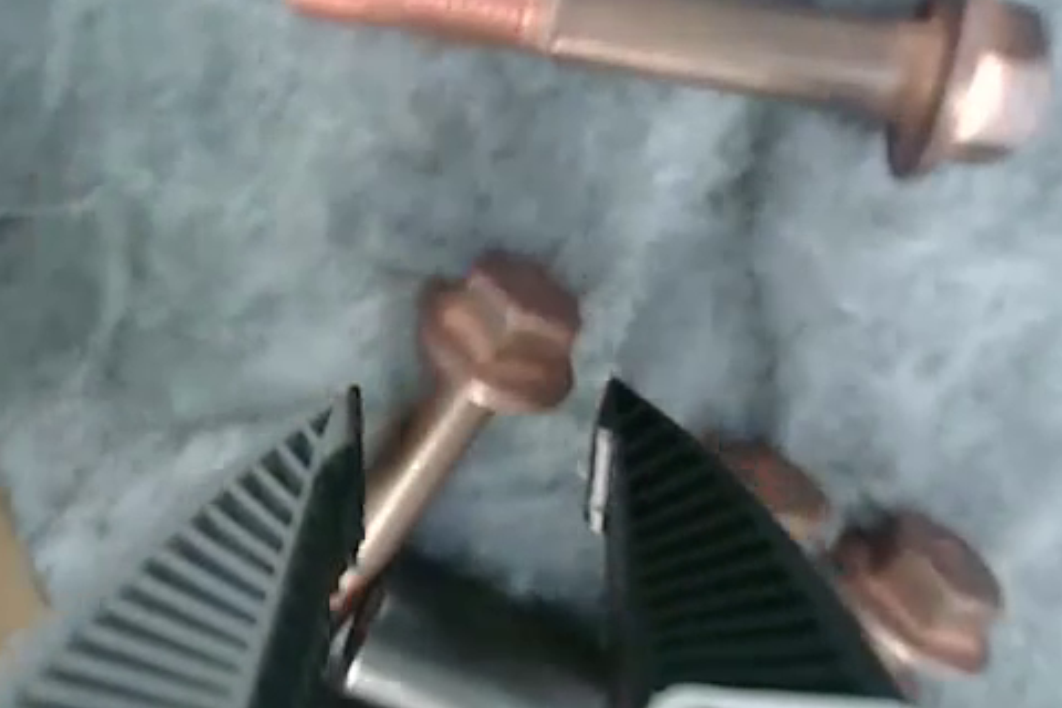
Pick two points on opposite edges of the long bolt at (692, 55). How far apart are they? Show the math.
Real size ≈ 6.5 cm
Edges: (425, 35), (1050, 83)
Apparent size = √((1050 - 425)² + (83 - 35)²) = 627 px
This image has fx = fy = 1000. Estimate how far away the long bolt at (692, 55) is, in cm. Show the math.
Depth = focal length · real size / apparent size = 1000 · 6.5 / 627 = 10.4 cm
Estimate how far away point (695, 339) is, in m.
0.13
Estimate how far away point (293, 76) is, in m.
0.12
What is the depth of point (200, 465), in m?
0.14
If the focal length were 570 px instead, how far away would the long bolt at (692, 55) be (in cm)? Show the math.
Depth = focal length · real size / apparent size = 570 · 6.5 / 627 = 5.9 cm
